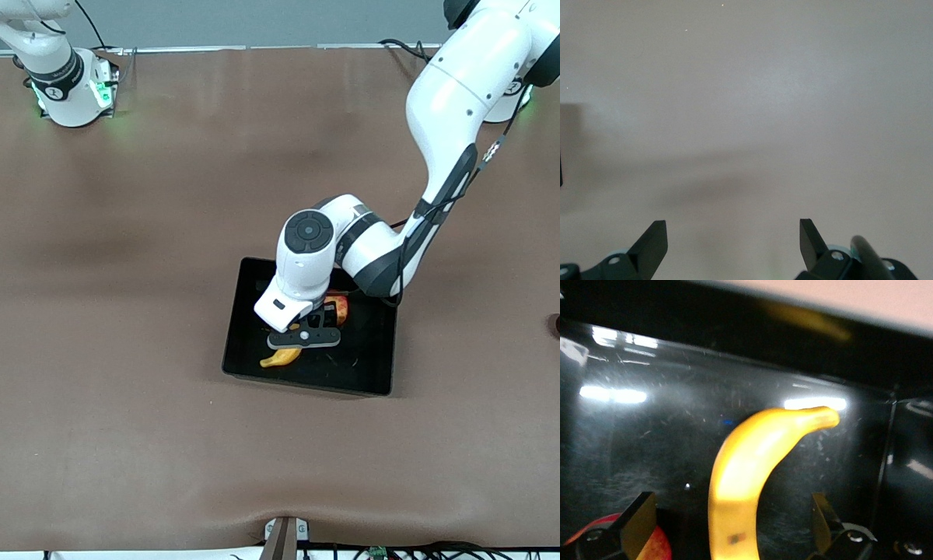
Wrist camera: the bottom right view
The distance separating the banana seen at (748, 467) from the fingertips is 2.7 centimetres.
